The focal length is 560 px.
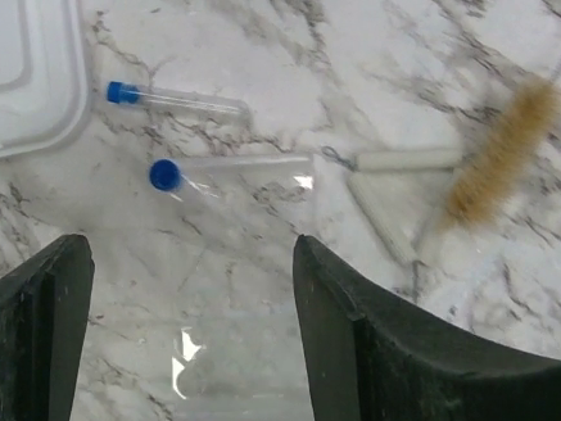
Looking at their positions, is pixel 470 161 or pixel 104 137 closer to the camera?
pixel 470 161

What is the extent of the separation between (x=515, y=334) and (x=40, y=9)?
0.32 meters

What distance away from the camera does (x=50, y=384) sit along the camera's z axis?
108mm

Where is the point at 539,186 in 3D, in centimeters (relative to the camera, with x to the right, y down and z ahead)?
(13.6, -1.3, 31.4)

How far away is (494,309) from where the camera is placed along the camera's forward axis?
1.018ft

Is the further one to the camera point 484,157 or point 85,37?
point 85,37

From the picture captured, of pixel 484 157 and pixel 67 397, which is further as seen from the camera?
pixel 484 157

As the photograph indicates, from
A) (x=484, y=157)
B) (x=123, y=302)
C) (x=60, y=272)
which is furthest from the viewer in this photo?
(x=123, y=302)

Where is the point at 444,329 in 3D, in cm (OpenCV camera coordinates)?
(2.5, 1.8, 9.0)

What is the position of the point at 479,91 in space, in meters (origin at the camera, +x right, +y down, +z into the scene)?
(0.108, -0.066, 0.318)

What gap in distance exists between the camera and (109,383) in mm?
314

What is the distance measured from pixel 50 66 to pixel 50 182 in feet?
0.23

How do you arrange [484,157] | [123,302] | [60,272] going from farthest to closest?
1. [123,302]
2. [484,157]
3. [60,272]

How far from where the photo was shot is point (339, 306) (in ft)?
0.32

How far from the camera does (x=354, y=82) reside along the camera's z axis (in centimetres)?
32.1

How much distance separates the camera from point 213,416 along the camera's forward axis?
12.24 inches

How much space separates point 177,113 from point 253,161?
5.3cm

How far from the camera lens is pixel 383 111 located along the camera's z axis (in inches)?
12.57

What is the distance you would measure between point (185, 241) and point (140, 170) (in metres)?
0.05

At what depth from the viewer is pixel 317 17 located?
324mm

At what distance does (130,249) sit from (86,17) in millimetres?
147

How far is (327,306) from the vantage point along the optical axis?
0.10 metres

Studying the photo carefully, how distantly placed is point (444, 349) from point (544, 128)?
9.82 inches
